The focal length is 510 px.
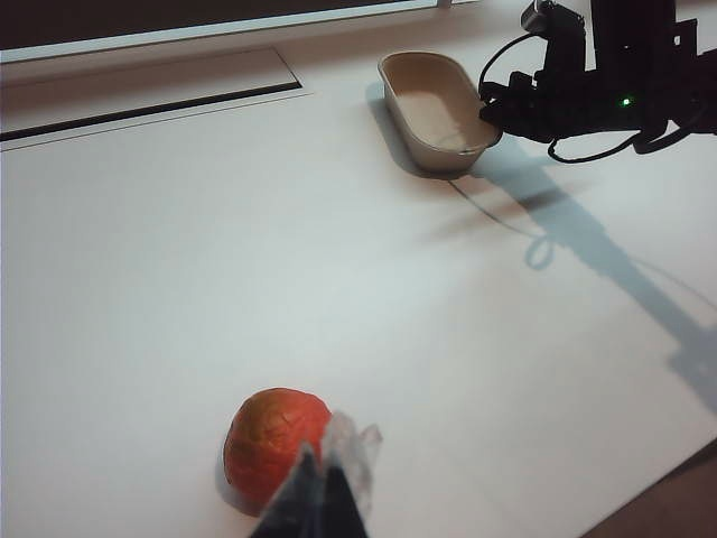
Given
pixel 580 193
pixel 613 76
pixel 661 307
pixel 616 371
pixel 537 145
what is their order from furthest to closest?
pixel 537 145, pixel 580 193, pixel 661 307, pixel 616 371, pixel 613 76

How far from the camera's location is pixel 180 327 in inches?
16.76

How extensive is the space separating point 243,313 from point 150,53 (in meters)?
0.41

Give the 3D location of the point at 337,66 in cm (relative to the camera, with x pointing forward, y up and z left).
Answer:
(69.4, 27.7, 4.1)

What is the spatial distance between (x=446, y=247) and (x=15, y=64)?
1.799 ft

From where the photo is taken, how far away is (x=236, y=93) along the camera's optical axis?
0.63 m

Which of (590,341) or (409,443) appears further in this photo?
(590,341)

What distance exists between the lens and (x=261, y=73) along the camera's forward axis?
0.66 metres

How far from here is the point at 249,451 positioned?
0.32 meters

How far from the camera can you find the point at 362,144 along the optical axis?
1.980 ft

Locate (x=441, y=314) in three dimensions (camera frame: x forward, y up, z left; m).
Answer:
(0.472, -0.041, -0.069)

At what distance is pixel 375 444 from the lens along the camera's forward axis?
0.38 meters

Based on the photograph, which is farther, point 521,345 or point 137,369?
point 521,345

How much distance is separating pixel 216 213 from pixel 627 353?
41.5cm

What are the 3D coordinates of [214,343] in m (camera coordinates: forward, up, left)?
(0.421, -0.061, 0.127)

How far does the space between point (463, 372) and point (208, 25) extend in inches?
21.78

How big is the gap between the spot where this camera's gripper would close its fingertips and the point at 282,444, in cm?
23.0

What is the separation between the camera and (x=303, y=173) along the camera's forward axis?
559 millimetres

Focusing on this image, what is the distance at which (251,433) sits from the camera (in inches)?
12.41

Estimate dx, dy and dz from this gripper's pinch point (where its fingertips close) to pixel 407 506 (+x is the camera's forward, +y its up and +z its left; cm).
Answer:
(27.1, -13.1, -3.7)

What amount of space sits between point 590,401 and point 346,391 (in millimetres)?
211

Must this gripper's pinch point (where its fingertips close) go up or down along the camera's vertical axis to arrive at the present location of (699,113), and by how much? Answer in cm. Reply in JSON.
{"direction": "up", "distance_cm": 15.8}

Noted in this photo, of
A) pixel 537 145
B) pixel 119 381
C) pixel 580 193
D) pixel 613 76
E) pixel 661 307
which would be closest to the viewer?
pixel 119 381

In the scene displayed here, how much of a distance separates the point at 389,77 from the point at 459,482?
1.567 ft

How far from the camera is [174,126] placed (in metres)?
0.57

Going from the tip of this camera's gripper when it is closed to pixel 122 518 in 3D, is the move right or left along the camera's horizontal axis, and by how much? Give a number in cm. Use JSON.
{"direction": "left", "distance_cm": 15.2}

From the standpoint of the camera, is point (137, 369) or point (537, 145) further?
point (537, 145)
